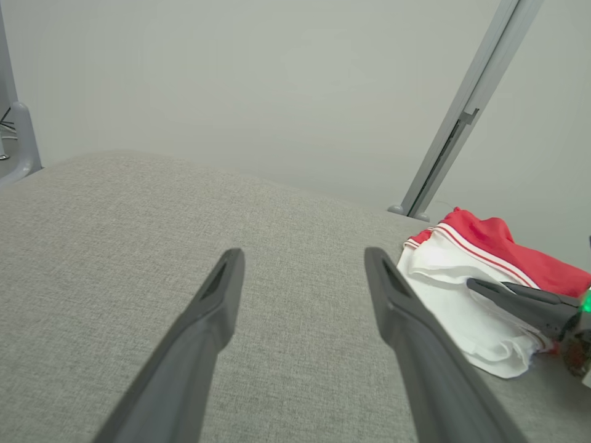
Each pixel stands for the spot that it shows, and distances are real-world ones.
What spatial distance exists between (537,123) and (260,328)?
738 millimetres

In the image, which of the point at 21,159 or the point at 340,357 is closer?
the point at 340,357

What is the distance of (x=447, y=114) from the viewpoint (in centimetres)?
63.8

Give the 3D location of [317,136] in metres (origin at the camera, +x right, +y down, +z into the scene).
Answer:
(0.050, -0.191, 0.695)

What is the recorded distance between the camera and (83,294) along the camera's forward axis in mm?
202

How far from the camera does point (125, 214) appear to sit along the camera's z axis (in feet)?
0.93

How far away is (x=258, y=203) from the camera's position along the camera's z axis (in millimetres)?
355

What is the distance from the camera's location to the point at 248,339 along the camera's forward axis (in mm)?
196

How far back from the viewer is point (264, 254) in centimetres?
27.1

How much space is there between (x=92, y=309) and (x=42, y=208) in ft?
0.47

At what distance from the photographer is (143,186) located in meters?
0.34

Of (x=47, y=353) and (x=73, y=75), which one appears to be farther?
(x=73, y=75)

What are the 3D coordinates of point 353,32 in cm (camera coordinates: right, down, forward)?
(11.0, -36.2, 58.4)

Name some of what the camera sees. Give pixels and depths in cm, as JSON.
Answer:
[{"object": "grey metal post", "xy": [460, 117], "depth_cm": 64.0}, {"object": "garment", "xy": [471, 270], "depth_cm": 28.4}]

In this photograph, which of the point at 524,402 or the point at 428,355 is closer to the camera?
the point at 428,355

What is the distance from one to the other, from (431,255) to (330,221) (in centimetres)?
11.8

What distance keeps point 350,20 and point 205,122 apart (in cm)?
36.9

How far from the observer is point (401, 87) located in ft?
2.04
